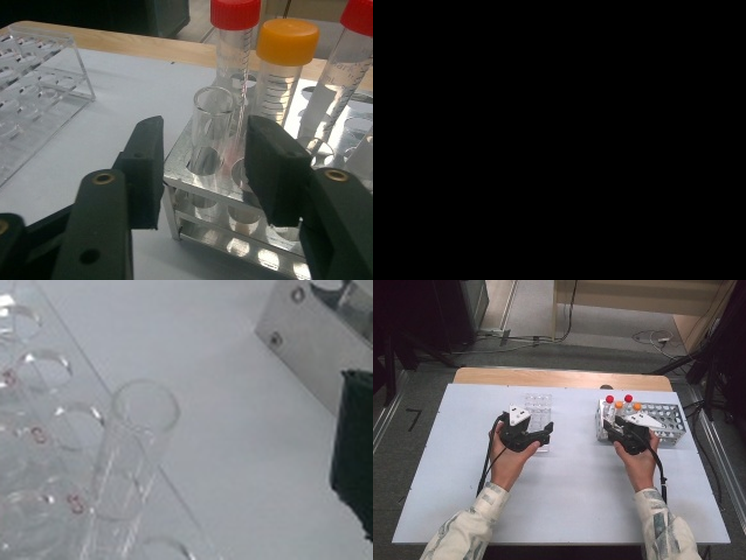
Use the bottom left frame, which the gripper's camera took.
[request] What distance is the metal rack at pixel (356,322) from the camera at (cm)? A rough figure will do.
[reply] 27
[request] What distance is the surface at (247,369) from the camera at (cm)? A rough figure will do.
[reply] 31
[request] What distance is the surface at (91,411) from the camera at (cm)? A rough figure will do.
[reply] 17
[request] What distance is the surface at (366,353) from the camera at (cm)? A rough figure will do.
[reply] 27
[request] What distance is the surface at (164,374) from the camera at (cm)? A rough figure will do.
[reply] 29
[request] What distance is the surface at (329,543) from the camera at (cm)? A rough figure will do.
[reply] 24
